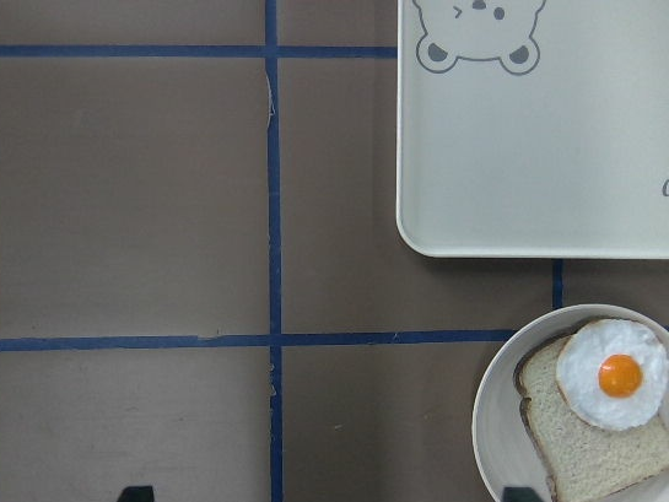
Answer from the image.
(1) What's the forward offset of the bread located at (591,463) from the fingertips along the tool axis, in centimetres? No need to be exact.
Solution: 30 cm
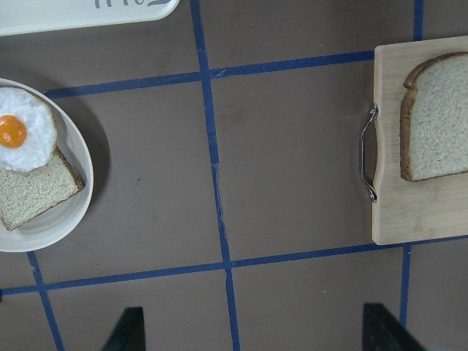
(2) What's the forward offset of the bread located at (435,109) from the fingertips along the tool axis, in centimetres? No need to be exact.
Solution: 25 cm
